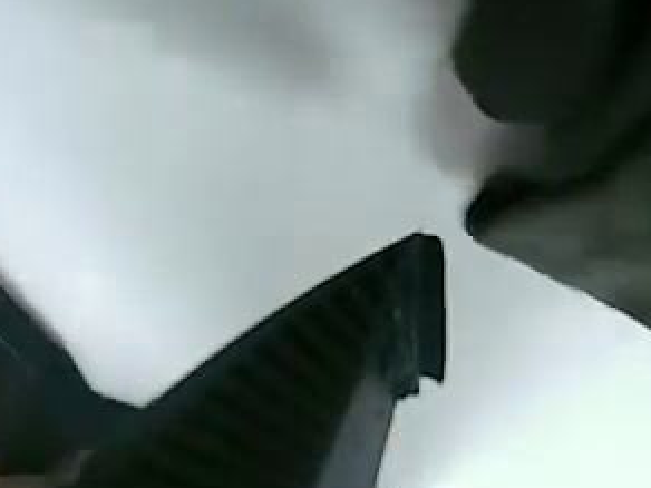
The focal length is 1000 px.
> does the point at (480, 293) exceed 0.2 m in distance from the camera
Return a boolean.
False
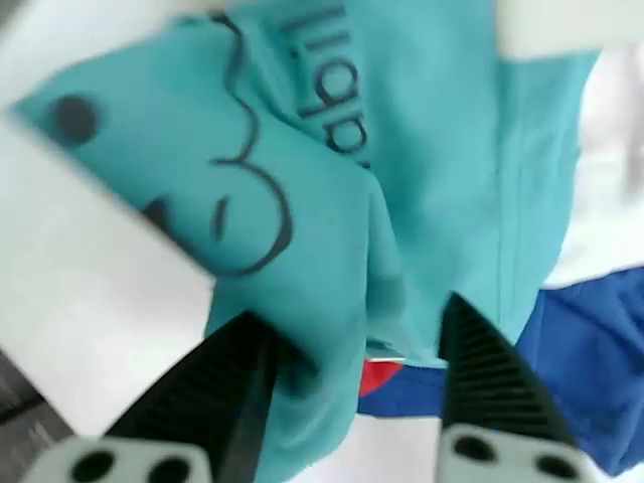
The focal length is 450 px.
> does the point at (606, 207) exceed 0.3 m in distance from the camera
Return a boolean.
False
